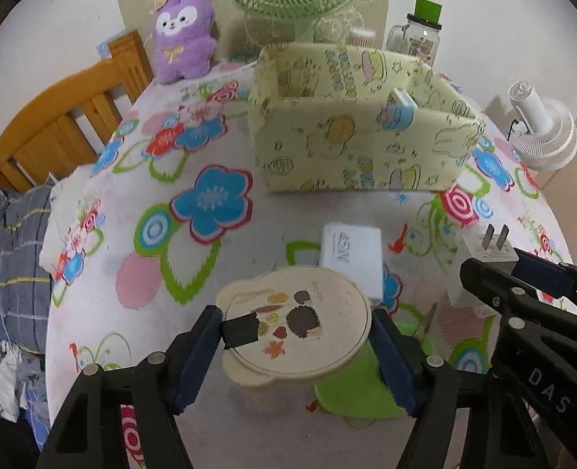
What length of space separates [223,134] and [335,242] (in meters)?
0.206

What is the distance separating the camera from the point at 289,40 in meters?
0.427

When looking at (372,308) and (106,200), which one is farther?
(106,200)

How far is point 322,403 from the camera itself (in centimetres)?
13.7

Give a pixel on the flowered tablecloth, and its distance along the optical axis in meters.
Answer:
(103, 268), 0.197 meters

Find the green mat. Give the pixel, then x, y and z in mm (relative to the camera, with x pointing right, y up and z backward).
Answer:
(354, 393), at (44, -107, -136)

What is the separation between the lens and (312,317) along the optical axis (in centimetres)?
10.9

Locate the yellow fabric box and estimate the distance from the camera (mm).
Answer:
(354, 152), 179 mm

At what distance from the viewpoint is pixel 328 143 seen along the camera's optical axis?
0.560ft

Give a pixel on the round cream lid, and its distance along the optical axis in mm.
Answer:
(297, 327), 105 mm

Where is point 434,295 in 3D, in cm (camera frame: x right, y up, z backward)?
(12.2, -5.0, -17.5)

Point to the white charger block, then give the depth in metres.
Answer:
[352,251], 0.170 metres

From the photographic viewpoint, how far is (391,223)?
0.687ft

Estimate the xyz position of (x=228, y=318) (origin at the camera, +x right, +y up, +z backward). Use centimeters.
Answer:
(-2.9, -4.1, -11.3)

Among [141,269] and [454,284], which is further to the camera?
[141,269]

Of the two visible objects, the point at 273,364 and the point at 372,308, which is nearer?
the point at 273,364

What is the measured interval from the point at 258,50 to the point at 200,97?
0.222 m

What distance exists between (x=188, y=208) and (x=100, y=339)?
0.156m

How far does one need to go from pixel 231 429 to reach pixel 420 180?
26.4 centimetres

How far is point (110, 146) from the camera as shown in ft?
0.993

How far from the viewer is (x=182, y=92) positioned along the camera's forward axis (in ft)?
1.195

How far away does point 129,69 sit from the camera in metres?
0.380
